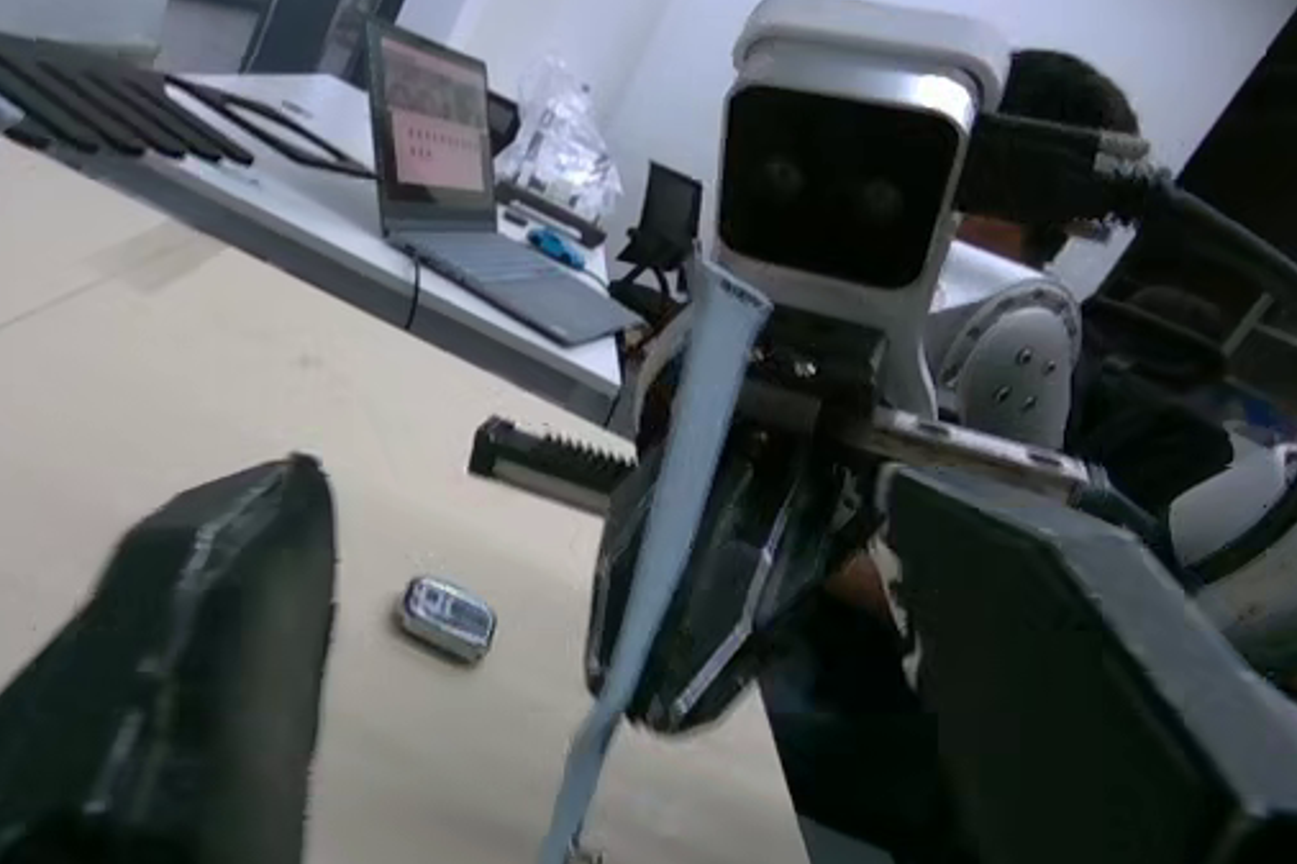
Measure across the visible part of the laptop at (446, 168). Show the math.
Actual span ~ 31.8 cm
Endpoints: (367, 41), (550, 337)
Span in the image = sqrt((550 - 367)**2 + (337 - 41)**2) = 348 px
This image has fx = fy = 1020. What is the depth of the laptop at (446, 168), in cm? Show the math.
Depth = focal length * actual span / span in the image = 1020 * 31.8 / 348 = 93.2 cm
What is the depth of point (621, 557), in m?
0.144
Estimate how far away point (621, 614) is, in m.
0.130
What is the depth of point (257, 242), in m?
0.881
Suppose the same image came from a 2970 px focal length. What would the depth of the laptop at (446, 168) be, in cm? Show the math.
Depth = focal length * actual span / span in the image = 2970 * 31.8 / 348 = 271.4 cm
